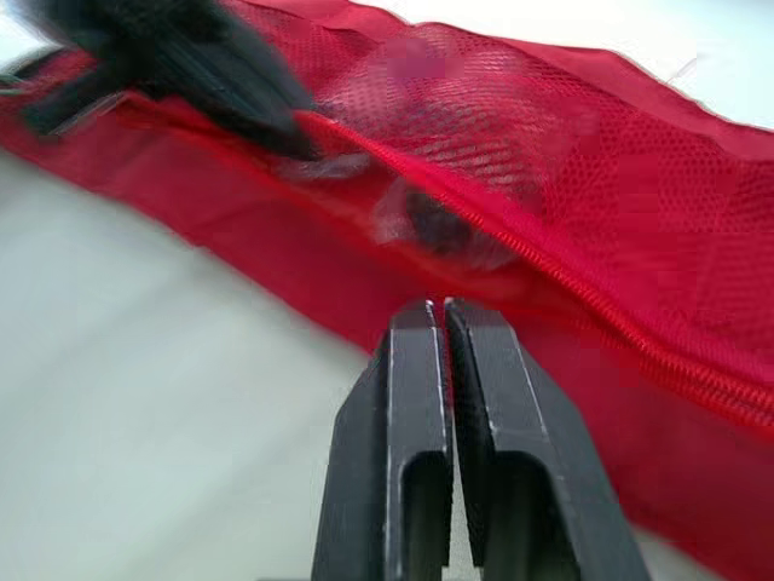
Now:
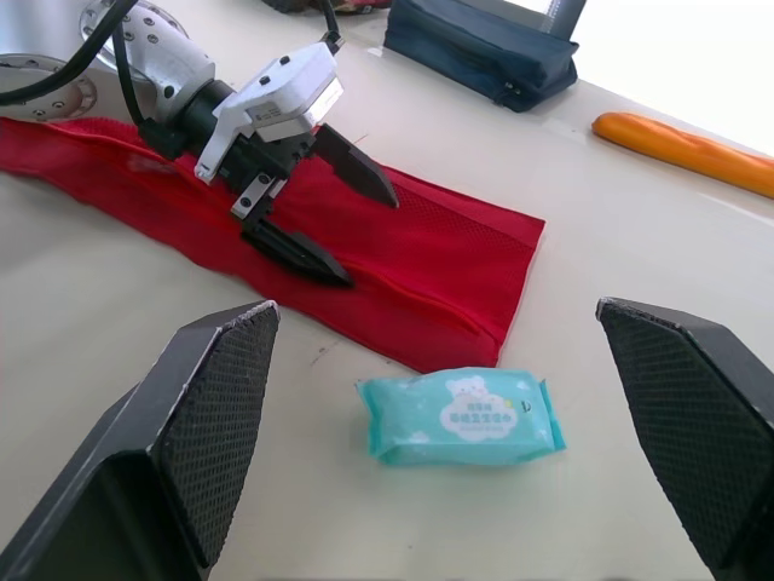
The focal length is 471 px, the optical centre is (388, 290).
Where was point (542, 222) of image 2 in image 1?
out of view
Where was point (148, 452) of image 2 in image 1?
on the gripper
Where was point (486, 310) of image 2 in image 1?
out of view
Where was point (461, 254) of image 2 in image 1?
out of view
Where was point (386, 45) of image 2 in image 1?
out of view
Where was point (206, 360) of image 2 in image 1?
on the gripper
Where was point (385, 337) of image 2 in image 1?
out of view
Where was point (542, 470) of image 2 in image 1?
out of view
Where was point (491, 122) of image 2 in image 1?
out of view
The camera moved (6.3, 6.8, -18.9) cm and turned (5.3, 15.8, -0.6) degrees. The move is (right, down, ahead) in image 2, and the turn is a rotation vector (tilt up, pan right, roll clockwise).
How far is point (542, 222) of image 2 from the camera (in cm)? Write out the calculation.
Match in image 1: out of view, so can't triangulate
Depth ≈ 39.1 cm
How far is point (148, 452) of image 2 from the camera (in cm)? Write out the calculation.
Match in image 1: it moves with the camera, so can't triangulate
Depth ≈ 5.5 cm
